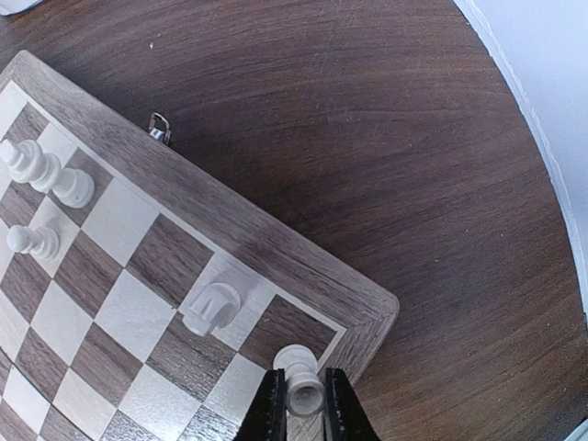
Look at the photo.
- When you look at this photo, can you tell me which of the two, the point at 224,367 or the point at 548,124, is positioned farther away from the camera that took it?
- the point at 548,124
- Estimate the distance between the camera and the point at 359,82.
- 17.6 cm
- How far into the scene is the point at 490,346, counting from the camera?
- 15.5 cm
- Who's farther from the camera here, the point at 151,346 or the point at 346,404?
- the point at 151,346
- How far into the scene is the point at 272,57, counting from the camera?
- 17.3 cm
